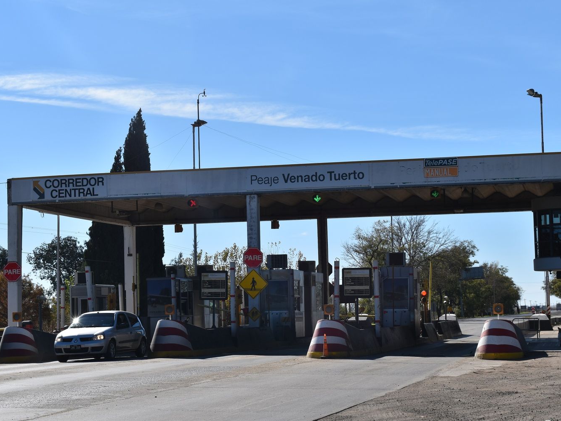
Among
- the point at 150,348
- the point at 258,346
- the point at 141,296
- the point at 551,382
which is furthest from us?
the point at 141,296

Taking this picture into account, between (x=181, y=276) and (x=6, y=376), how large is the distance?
56.5 ft

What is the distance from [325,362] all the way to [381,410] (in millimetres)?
8500

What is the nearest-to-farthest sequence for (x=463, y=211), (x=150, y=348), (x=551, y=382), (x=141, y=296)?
(x=551, y=382) → (x=150, y=348) → (x=463, y=211) → (x=141, y=296)

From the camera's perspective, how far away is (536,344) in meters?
27.1

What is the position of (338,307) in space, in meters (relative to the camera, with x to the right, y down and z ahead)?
(1.63, 2.72, 22.46)

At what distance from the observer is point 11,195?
29133 millimetres

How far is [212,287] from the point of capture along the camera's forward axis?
28.4 m

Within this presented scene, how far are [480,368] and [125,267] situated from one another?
904 inches

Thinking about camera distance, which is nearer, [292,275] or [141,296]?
[292,275]

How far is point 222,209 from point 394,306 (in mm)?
9751

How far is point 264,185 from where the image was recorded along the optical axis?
27.7 meters

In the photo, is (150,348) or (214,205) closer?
(150,348)

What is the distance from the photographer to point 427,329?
1291 inches

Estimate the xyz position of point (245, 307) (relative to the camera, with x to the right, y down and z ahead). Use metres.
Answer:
(-1.45, 4.10, 33.66)

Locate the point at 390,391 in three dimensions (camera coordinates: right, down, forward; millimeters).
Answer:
(1702, 2790, 12327)

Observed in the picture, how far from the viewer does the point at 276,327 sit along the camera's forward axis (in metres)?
29.5

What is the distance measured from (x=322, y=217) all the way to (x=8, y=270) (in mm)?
14346

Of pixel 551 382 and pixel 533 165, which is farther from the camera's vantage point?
pixel 533 165

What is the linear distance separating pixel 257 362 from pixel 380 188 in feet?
32.5

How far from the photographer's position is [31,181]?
1143 inches

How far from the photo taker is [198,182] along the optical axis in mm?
28095

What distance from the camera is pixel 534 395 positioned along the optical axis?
11503 mm
